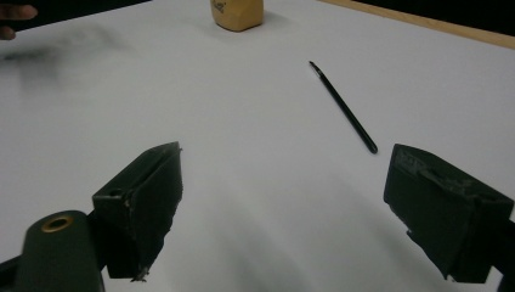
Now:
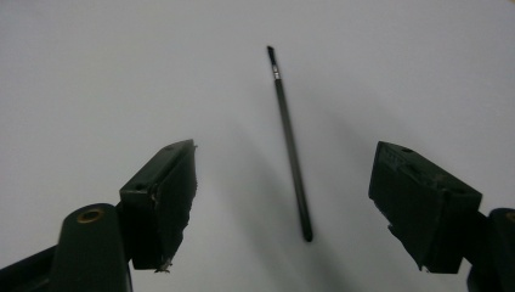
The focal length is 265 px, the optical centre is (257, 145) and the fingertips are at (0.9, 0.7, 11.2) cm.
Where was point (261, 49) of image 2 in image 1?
[304, 63]
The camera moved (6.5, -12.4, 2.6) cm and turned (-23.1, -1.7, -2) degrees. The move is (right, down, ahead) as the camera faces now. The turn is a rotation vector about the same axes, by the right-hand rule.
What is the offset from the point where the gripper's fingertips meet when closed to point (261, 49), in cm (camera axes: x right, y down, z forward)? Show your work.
Match in image 1: (304, 63)
Lens distortion: small
Corrected for the turn = (304, 63) rotated by (23.1, 1.7, 2) degrees = (331, -78)
Shift in y = -78 - 49 = -127 px
Pixels from centre = -78 - 145 = -223 px
Depth = (focal length × move down - pixels from centre × move ahead) / shift = (265 × (-12.4) - (-223) × 2.6) / (-127) = (-3286 - (-579.8)) / (-127) = -2706.2 / (-127) = 21.3 cm
Right of the camera = (x - centre x) × depth / focal length = (261 - 257) × 21.3 / 265 = 0.3 cm
Down from the camera = (y - centre y) × depth / focal length = (49 - 145) × 21.3 / 265 = -7.7 cm
Offset = (right, down, depth) - fingertips = (0.3, -7.7, 21.3) - (0.9, 0.7, 11.2) = (-0.6, -8.4, 10.1) cm
Between the fingers? no
